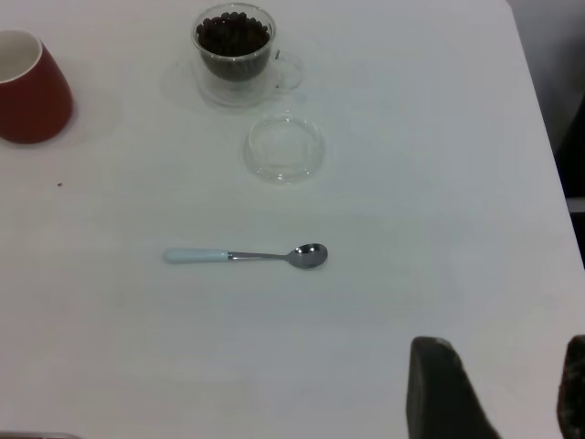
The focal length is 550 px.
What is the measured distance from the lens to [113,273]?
1.675 ft

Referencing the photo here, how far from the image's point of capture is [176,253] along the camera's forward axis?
0.521m

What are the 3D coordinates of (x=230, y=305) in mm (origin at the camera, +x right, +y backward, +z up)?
(-51, -495, -72)

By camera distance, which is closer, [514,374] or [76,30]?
[514,374]

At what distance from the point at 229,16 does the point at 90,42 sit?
0.192 m

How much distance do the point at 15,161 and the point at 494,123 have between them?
19.92 inches

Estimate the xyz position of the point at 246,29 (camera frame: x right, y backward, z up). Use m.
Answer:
(-0.043, -0.577, 0.201)

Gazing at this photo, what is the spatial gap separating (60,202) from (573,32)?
0.726 m

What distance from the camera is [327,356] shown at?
0.472m

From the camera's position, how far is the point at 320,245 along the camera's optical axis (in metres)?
0.520

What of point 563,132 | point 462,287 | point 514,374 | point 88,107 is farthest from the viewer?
point 563,132

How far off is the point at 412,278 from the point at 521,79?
29.6 cm

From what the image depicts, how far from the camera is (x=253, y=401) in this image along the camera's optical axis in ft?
1.483

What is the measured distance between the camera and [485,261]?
521 mm

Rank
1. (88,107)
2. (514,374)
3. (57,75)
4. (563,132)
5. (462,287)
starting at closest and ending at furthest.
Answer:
(514,374)
(462,287)
(57,75)
(88,107)
(563,132)

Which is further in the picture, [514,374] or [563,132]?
[563,132]

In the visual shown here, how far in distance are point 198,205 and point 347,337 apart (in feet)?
0.640

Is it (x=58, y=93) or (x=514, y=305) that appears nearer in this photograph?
(x=514, y=305)

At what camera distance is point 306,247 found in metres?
0.517

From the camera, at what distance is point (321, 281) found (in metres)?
0.509

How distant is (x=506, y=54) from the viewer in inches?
26.11

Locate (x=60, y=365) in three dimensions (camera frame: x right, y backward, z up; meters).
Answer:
(-0.188, -0.466, -0.117)

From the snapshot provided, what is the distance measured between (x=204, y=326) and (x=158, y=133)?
0.226 m
